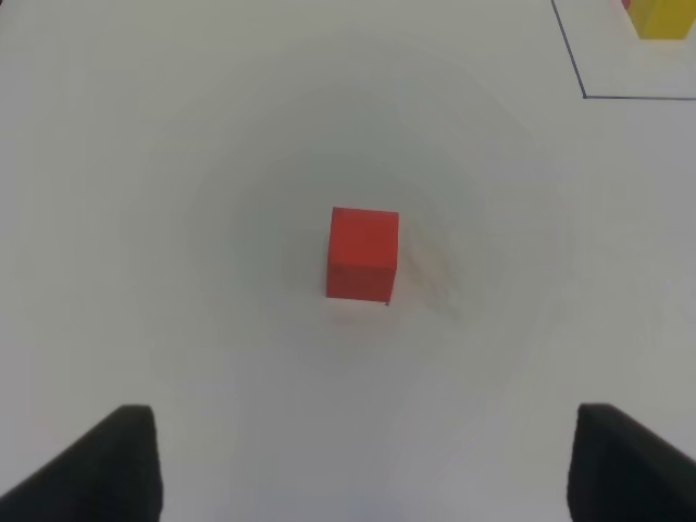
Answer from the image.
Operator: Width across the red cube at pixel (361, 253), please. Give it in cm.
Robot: 3.7 centimeters
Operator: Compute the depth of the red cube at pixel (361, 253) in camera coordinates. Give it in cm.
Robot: 35.4 centimeters
